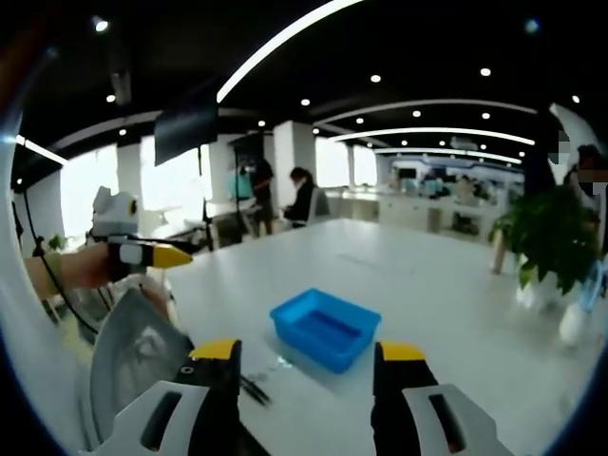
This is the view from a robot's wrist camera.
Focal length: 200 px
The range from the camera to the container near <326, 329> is thirty-seven centimetres.
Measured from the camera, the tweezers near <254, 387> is twenty-four centimetres away.
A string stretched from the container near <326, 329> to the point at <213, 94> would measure one hundred eight centimetres.
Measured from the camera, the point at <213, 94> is seventy-one centimetres away.
